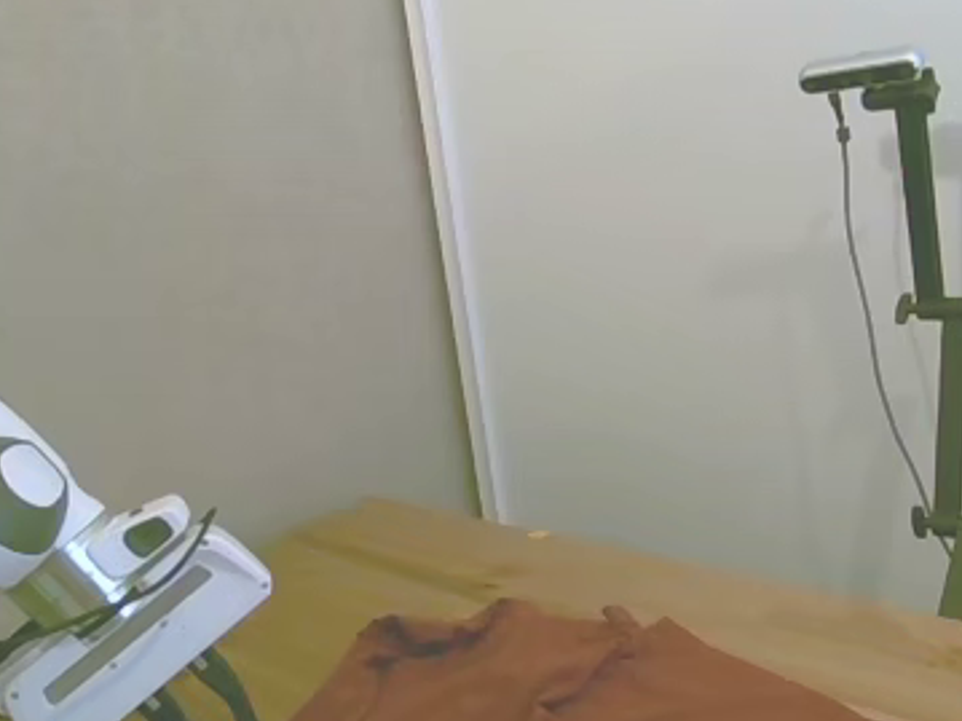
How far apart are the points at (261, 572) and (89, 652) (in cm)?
13.0
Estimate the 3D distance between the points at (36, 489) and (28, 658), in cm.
15.5
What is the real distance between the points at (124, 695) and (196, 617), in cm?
7.3
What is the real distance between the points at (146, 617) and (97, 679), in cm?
5.3
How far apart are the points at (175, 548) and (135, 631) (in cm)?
6.9
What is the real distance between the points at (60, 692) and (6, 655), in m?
0.047
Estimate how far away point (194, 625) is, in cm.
77.8
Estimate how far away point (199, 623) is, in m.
0.779
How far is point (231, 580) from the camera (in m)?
0.784
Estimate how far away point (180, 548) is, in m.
0.765
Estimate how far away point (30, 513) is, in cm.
65.4
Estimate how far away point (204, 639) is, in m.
0.782
